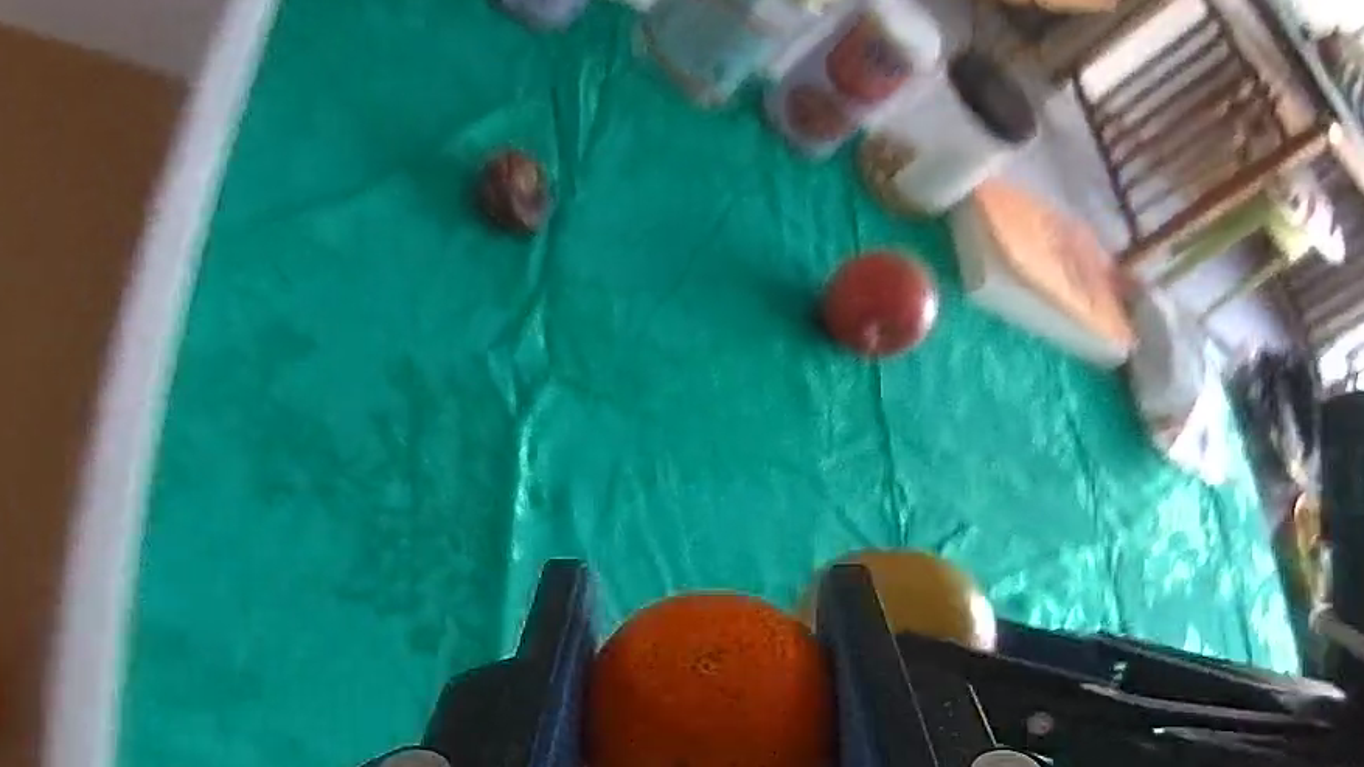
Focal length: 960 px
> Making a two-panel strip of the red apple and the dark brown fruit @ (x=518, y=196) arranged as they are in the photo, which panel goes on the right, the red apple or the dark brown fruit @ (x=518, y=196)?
the red apple
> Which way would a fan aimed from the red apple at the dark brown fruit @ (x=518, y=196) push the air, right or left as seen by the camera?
left
